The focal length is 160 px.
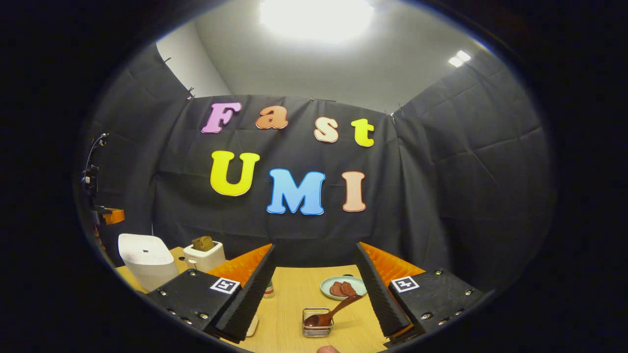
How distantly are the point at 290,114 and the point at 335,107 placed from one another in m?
0.39

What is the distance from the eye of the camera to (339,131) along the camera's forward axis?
1.13 m

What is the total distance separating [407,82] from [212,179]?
2.74 metres

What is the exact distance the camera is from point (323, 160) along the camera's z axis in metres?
1.04

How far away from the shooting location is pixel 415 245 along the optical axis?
27.87 inches

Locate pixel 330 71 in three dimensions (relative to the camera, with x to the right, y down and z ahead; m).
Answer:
(0.219, -1.788, 1.808)

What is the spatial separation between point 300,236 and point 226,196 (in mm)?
526

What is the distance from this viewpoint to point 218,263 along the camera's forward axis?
0.51m

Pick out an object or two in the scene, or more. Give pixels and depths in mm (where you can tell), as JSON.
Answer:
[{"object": "bright ceiling lamp", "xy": [316, 14]}, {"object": "bench", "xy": [294, 294], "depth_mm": 457}]

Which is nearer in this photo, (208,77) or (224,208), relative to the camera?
(224,208)

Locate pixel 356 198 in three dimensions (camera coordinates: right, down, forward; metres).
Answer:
(0.268, 0.146, 1.008)

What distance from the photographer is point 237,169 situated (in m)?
0.90

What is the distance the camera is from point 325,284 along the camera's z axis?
528 millimetres

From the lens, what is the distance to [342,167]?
1.05 metres

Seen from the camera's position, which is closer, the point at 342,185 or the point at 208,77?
the point at 342,185

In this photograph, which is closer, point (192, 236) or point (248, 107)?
point (192, 236)

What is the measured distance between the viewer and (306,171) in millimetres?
1001

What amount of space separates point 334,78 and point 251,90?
1.53m
